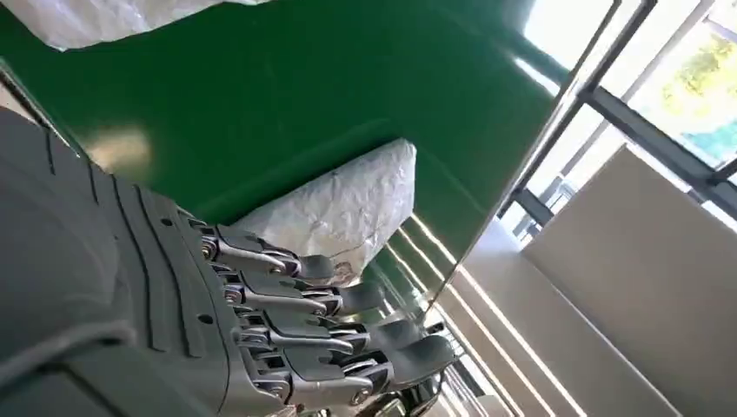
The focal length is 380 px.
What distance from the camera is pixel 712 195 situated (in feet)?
8.12

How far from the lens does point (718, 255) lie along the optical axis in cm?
255.2

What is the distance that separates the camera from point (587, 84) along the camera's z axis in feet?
8.77

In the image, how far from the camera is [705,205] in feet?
8.26

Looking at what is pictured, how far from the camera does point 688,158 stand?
257.5 cm

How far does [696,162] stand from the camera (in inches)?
100.72

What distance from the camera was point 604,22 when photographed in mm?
737
